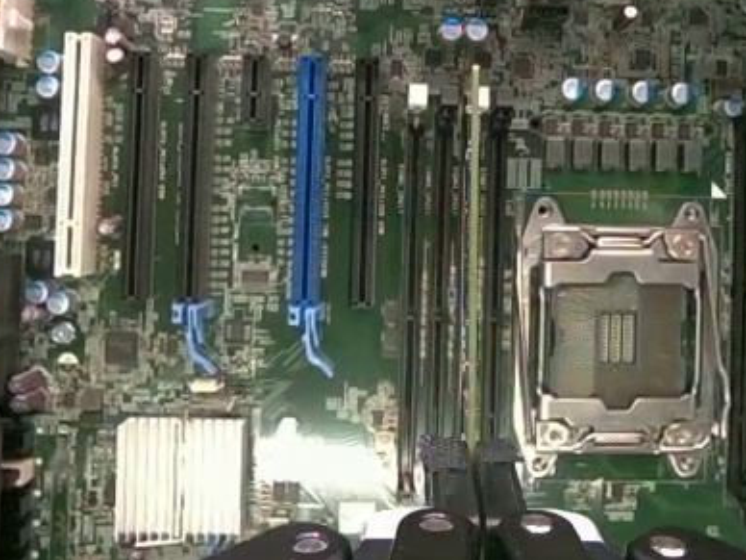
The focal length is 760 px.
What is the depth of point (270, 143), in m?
0.279
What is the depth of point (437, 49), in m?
0.282
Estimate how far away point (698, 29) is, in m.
0.288
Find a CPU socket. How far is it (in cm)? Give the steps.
Pixel: (620, 372)
Endpoints: (621, 228), (621, 453)
Apparent size = 453 - 228 = 225 px
True size ≈ 8.2 cm
Depth = focal length × true size / apparent size = 760 × 8.2 / 225 = 27.7 cm
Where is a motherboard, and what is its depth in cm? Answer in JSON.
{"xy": [343, 208], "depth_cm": 27.8}
